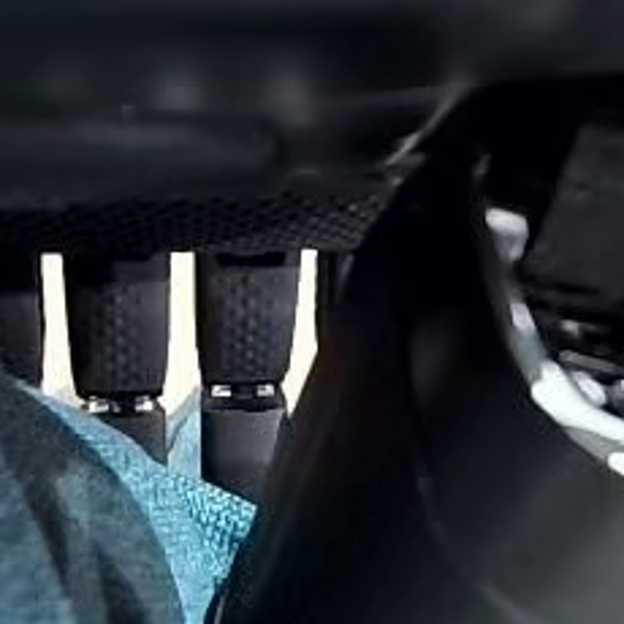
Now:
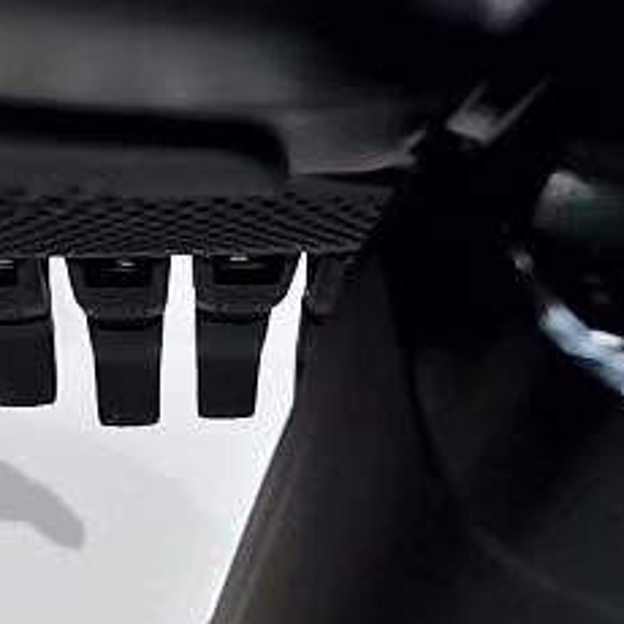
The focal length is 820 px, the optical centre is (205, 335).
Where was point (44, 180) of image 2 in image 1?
on the gripper
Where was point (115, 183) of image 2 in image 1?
on the gripper
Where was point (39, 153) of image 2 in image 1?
on the gripper
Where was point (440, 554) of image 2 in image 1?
on the gripper
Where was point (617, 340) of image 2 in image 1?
on the gripper
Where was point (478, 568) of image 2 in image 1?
on the gripper
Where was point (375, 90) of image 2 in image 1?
on the gripper
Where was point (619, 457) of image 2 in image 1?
on the gripper
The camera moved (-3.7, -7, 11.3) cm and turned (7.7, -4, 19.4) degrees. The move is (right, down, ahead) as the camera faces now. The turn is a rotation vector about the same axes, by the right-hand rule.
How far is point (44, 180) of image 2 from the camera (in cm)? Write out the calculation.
In image 1: it moves with the camera, so can't triangulate
Depth by eye ≈ 7.2 cm
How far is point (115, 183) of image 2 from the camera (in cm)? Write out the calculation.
In image 1: it moves with the camera, so can't triangulate
Depth by eye ≈ 7.3 cm
